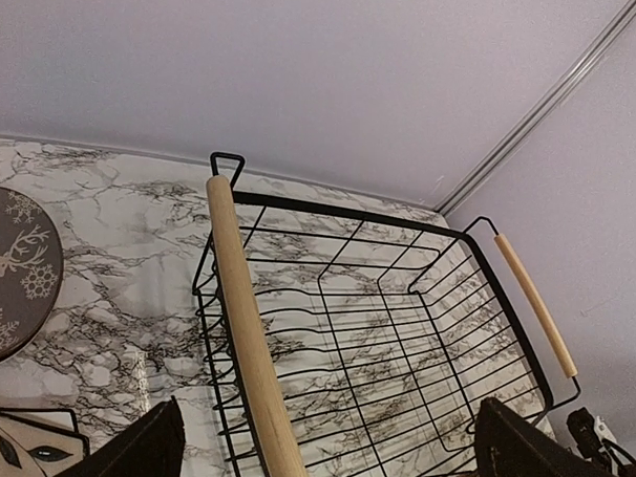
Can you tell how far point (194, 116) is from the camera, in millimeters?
Around 508mm.
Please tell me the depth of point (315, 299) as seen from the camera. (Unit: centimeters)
About 50cm from the camera.
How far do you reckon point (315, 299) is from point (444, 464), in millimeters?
Estimated: 314mm.
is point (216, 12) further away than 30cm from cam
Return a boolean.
true
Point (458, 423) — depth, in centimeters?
Around 48cm.
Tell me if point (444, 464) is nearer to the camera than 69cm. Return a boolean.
true
